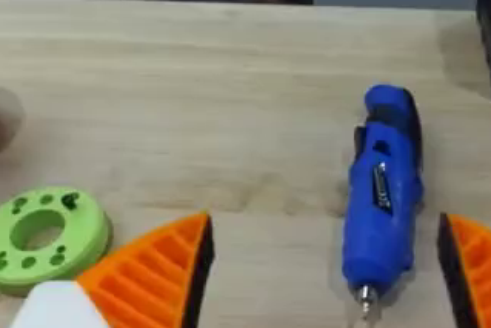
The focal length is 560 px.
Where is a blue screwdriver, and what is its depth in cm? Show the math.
Location: (387, 168)
Endpoints: (348, 199), (417, 206)
Apparent size = sqrt((417 - 348)**2 + (206 - 199)**2) = 69 px
Actual size ~ 5.1 cm
Distance = focal length * actual size / apparent size = 560 * 5.1 / 69 = 41.4 cm
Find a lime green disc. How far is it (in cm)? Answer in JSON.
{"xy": [45, 233], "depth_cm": 42.4}
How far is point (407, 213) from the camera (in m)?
0.395
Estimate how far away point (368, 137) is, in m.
0.447
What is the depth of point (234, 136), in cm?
50.0
